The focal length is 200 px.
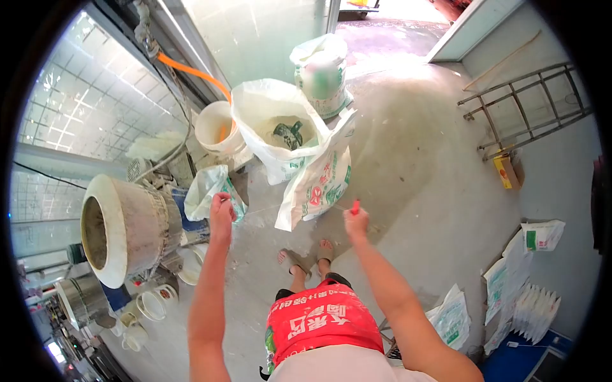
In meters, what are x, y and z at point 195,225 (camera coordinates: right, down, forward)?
(-0.700, 0.121, 1.057)

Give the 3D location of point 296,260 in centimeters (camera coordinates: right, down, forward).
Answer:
(-8.9, 39.2, 135.4)

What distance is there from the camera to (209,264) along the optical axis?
0.360 metres

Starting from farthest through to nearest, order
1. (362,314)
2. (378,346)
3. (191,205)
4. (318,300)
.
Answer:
(191,205), (318,300), (362,314), (378,346)

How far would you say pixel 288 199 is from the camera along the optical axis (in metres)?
0.594

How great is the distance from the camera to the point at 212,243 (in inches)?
15.02

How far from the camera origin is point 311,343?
390 mm

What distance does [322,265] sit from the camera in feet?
4.019

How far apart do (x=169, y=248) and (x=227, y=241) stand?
729 millimetres

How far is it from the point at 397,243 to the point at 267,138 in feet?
3.710

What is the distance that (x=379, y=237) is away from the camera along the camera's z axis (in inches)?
52.88

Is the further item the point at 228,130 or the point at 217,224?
the point at 228,130

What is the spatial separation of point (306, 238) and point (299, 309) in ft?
2.565

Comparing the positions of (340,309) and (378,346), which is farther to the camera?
(340,309)

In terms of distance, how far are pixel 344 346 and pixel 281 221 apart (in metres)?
0.395

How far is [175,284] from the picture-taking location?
52.76 inches

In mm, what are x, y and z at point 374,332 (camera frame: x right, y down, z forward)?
(187, 361, 448)

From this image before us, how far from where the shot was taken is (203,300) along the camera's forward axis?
31.6 cm

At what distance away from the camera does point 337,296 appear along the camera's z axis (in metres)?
0.653

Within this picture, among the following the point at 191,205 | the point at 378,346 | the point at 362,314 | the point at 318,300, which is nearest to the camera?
the point at 378,346

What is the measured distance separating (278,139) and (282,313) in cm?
84.7

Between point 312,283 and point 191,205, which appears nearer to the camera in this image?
point 191,205

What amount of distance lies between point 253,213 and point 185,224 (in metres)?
0.499
